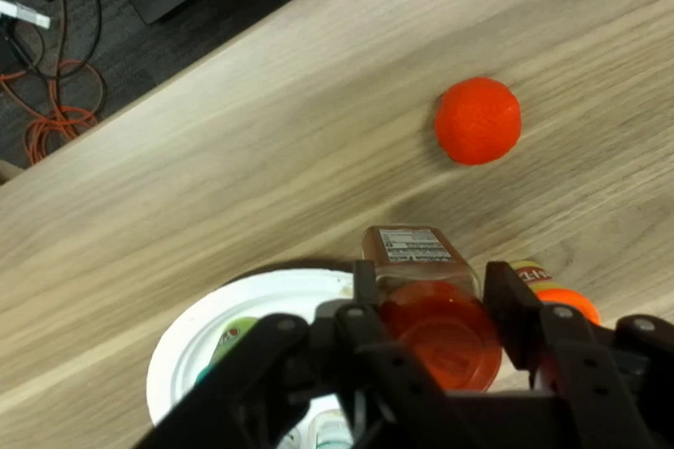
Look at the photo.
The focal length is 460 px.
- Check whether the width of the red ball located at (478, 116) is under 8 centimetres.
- Yes
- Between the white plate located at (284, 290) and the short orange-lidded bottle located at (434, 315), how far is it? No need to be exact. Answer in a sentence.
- My estimate is 16 centimetres.
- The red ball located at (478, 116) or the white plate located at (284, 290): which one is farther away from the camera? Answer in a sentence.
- My answer is the white plate.
